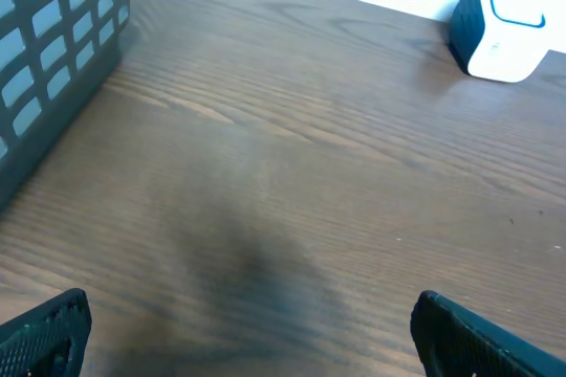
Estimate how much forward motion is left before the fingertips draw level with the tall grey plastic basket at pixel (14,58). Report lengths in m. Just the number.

0.113

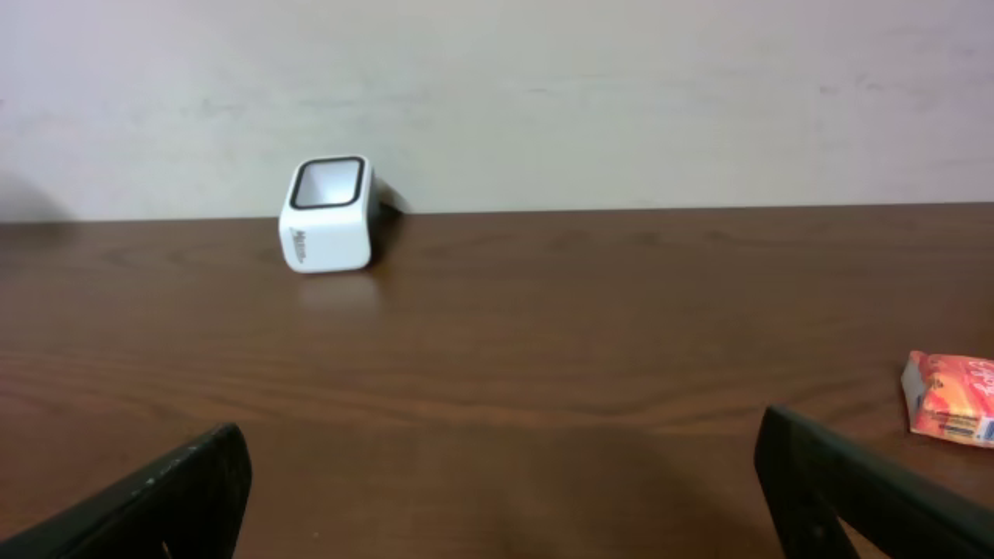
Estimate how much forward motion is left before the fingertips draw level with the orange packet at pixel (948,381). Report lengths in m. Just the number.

0.169

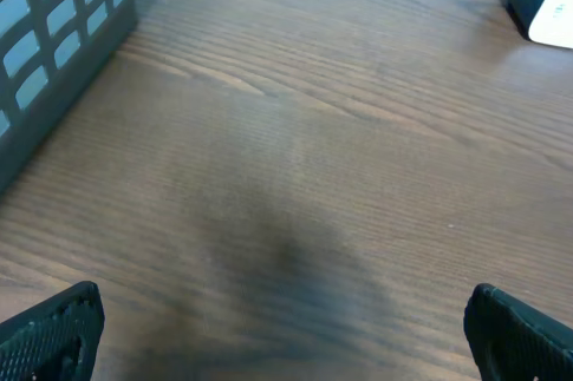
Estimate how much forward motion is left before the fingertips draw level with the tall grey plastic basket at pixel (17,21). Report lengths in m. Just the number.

0.113

